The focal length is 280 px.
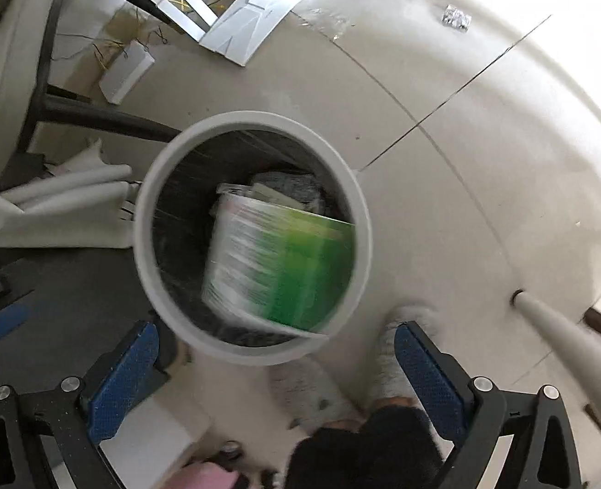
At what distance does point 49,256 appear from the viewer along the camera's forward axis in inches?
13.63

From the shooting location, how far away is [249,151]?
1.011 ft

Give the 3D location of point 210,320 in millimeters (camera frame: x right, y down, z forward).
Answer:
(-102, 87, 305)

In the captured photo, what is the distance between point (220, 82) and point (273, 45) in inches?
5.17

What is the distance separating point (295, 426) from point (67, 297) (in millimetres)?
490

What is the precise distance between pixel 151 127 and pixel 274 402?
0.59 meters

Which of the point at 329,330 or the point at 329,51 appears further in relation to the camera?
the point at 329,51

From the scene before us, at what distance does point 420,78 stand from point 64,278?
73.1 cm

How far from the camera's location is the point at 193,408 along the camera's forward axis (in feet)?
2.01

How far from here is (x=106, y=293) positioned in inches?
17.66

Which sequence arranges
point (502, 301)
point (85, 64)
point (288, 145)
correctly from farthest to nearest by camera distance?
point (85, 64)
point (502, 301)
point (288, 145)

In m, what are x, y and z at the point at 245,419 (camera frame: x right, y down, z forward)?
(-0.125, 0.434, 0.594)

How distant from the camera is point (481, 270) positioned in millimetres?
444

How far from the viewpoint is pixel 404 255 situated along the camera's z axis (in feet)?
1.55

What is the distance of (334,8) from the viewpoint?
42.0 centimetres

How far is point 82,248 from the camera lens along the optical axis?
423 millimetres

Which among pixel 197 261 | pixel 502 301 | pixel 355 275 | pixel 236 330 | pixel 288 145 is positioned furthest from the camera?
pixel 502 301

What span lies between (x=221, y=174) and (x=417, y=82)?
1.256ft

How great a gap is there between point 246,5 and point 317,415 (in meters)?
0.82

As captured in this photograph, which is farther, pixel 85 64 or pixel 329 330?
pixel 85 64

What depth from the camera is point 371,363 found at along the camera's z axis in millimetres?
508

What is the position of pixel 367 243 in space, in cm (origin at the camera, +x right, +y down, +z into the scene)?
(5.4, -0.1, 22.6)
